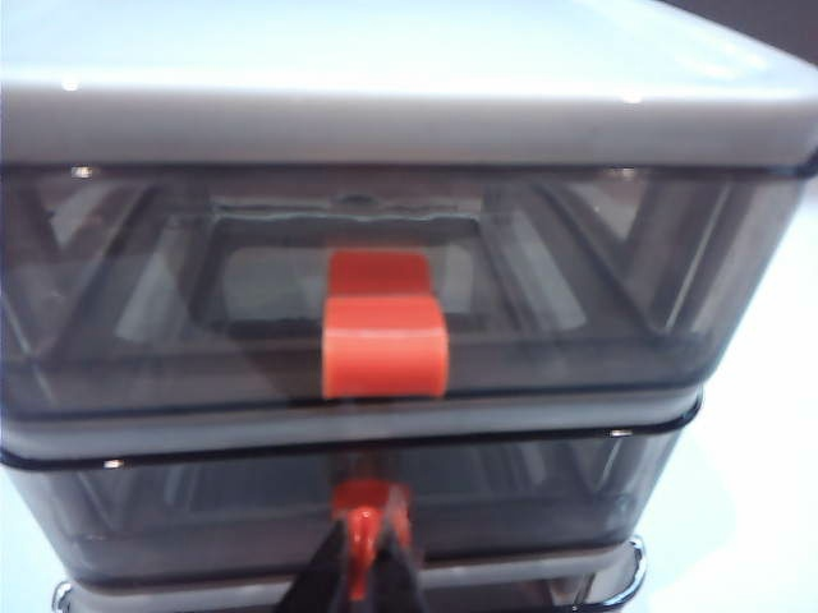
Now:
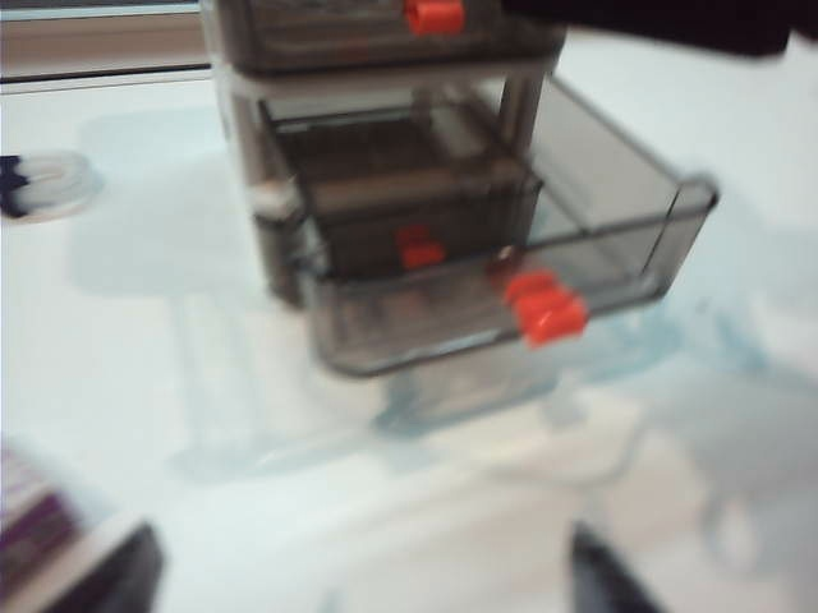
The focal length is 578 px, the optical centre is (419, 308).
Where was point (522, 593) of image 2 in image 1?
out of view
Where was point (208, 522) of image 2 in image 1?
out of view
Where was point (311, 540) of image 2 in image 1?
out of view
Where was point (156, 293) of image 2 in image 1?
out of view
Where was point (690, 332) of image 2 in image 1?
out of view
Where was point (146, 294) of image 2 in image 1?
out of view
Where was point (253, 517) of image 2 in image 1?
out of view
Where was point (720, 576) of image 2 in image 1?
out of view
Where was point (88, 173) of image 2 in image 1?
out of view
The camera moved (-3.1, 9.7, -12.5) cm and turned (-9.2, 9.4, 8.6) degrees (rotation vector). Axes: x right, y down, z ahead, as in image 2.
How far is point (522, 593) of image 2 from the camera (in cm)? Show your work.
Same point in image 1: out of view, so can't triangulate
Depth ≈ 18.5 cm
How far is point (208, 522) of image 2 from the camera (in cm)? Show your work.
Same point in image 1: out of view, so can't triangulate
Depth ≈ 19.8 cm
